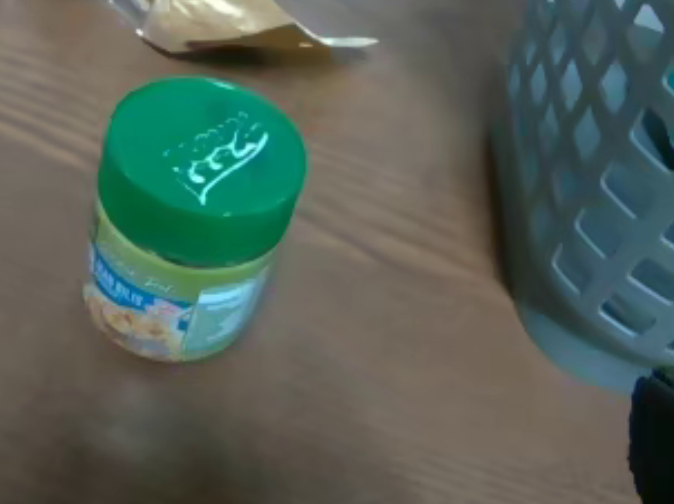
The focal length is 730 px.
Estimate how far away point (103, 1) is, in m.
0.43
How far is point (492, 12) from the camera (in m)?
0.57
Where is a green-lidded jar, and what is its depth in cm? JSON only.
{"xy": [199, 219], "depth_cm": 21.0}
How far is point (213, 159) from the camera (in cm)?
22.6
